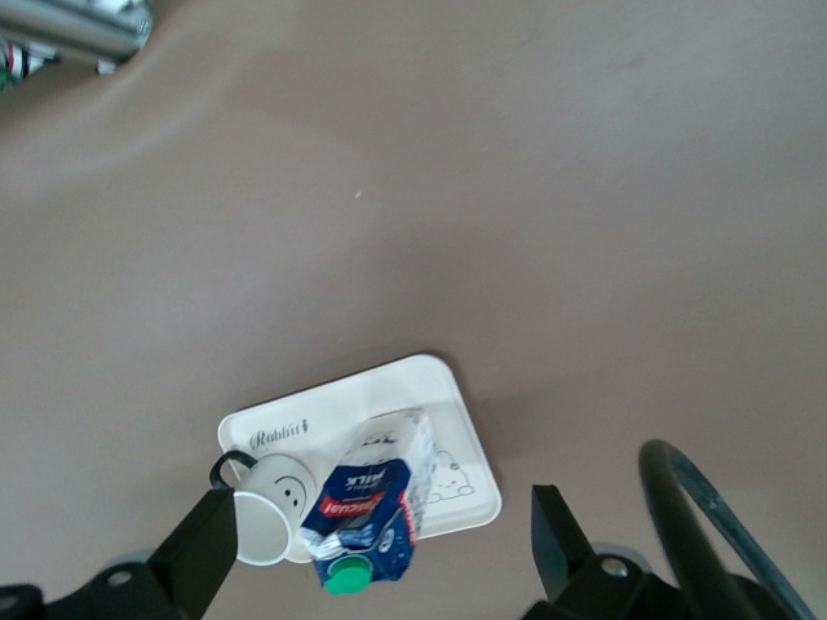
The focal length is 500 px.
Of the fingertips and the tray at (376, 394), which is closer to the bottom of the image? The fingertips.
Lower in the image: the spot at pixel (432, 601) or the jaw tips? The spot at pixel (432, 601).
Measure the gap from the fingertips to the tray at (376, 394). 15.9 in.
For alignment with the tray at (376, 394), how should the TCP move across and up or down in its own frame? Left 1.2 in, down 3.1 in.
